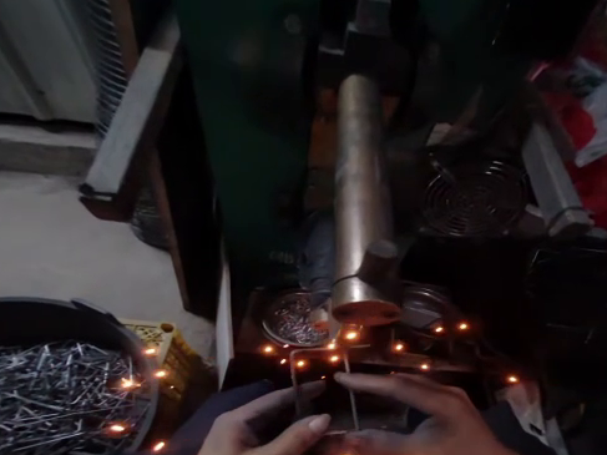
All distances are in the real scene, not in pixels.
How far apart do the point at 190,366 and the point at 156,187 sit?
0.559m

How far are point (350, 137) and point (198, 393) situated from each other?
88.9 centimetres

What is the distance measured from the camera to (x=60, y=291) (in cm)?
108.4

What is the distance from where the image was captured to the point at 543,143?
384mm

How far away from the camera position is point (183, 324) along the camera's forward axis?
1067 mm

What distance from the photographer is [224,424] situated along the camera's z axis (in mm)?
247

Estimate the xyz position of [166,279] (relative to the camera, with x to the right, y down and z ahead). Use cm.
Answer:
(-37.4, 19.8, 114.0)

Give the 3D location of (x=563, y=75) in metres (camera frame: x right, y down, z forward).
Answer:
(0.368, -0.278, 0.594)

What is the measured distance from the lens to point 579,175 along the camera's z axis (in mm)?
719

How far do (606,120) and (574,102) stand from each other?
2.46 inches

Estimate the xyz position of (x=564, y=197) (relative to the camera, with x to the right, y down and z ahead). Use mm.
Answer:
(226, -36, 329)

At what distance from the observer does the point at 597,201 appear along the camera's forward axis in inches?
28.90

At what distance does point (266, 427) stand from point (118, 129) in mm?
333

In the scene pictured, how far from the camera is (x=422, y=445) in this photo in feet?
0.784

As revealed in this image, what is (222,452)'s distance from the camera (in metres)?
0.227

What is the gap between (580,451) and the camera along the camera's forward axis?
0.488 meters
